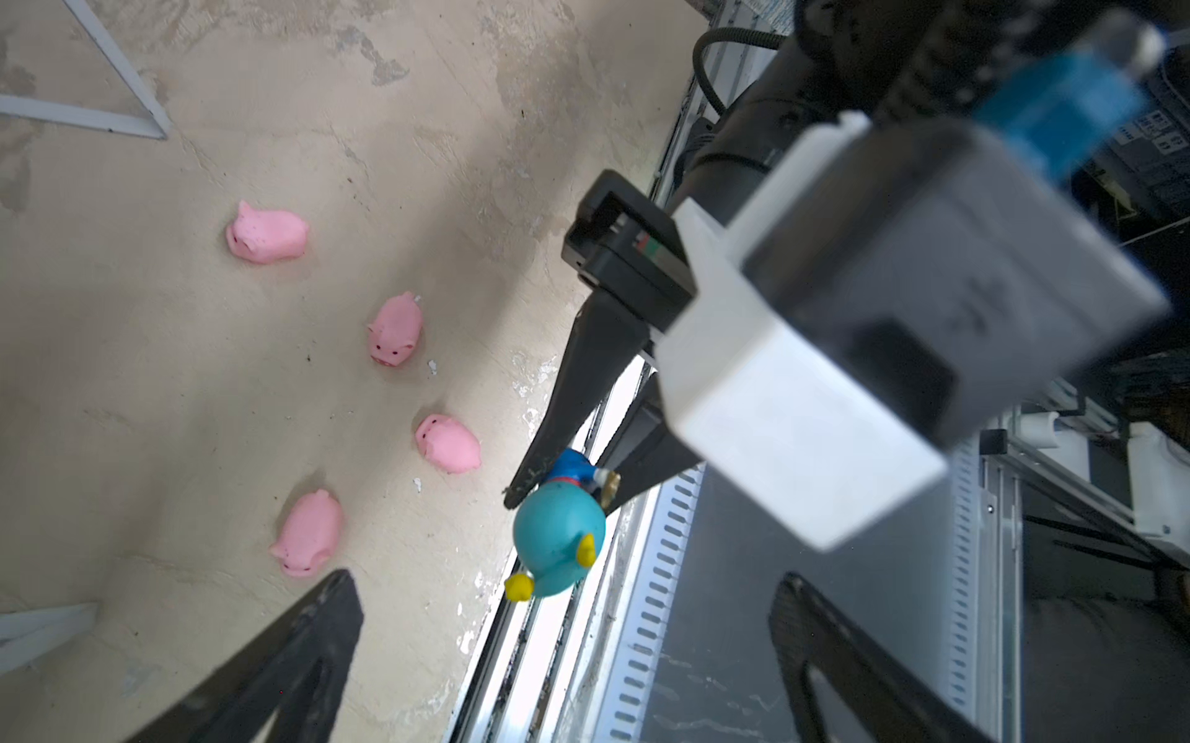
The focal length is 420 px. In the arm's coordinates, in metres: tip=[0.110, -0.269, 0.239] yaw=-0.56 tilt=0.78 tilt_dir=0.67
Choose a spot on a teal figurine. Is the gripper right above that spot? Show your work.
Teal figurine: at (556, 534)
Where the gripper would land: (535, 572)
Offset right in the picture ≈ 0.005 m
Offset up in the picture ≈ 0.010 m
Picture right, in the arm's axes = (cos(yaw), sin(yaw)) = (cos(-0.56), sin(-0.56)) = (0.847, -0.531)
Picture up, in the arm's axes = (-sin(yaw), cos(yaw)) = (0.531, 0.847)
Move = offset right * picture right + offset up * picture up = 0.005 * (0.847, -0.531) + 0.010 * (0.531, 0.847) = (0.010, 0.006) m
Goal = tip + move = (0.110, -0.269) + (0.010, 0.006) = (0.120, -0.263) m
Distance to move = sqrt(0.010^2 + 0.006^2) = 0.012 m
Lined up (within 0.02 m)? 0.012 < 0.02, so yes
